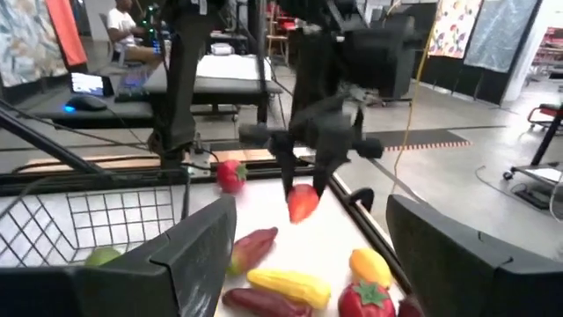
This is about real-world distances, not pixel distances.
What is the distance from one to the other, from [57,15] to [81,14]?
924 mm

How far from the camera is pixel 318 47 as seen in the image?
330 mm

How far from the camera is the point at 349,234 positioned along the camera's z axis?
21.45 inches

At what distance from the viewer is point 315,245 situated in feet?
1.686

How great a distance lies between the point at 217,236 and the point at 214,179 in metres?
0.617

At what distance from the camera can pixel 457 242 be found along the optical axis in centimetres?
6.8

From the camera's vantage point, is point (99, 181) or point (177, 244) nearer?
point (177, 244)

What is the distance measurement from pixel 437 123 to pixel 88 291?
4.423 meters

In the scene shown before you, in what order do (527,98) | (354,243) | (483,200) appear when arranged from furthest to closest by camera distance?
(527,98)
(483,200)
(354,243)

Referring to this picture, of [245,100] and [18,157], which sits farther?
[18,157]

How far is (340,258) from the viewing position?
488mm

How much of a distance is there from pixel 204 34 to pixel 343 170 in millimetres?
2196

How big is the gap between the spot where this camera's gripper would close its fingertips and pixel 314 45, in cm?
27.0

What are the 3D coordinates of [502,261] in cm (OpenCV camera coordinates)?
(4.6, 2.1, 5.9)

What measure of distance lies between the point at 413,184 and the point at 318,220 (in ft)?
6.881

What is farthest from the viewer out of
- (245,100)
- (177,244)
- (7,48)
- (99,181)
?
(7,48)

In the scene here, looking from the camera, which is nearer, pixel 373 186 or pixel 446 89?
pixel 373 186

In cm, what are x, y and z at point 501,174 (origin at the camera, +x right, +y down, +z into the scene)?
(204.9, 14.0, 266.6)

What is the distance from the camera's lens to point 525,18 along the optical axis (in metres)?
4.154

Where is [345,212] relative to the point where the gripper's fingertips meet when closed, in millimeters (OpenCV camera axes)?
(118, 94, 499)

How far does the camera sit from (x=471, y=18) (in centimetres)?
480.4

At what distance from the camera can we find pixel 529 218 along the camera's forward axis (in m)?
2.066

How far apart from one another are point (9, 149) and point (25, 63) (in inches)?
67.31

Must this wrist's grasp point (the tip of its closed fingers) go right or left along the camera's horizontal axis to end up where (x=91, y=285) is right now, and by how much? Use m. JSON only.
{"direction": "left", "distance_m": 0.037}

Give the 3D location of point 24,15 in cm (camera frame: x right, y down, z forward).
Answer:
(-308.1, -170.5, 334.2)

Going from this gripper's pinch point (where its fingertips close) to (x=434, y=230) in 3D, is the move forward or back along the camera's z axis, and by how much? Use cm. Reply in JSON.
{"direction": "back", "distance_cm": 3.3}

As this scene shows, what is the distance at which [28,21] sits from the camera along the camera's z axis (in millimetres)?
3389
